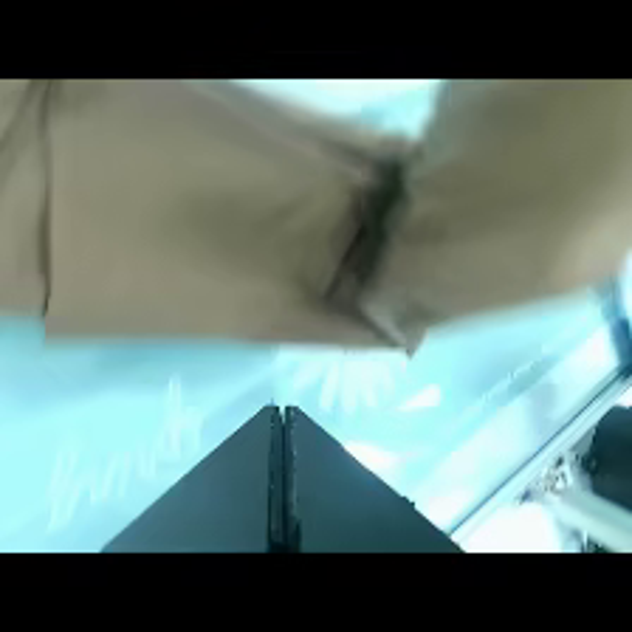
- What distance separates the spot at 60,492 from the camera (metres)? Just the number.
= 0.334
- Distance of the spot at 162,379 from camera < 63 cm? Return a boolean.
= true
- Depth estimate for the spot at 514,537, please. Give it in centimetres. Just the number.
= 54.1
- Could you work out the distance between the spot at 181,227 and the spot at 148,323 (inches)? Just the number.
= 2.2
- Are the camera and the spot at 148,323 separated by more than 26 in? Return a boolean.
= false
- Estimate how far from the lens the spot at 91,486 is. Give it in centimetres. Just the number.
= 34.2
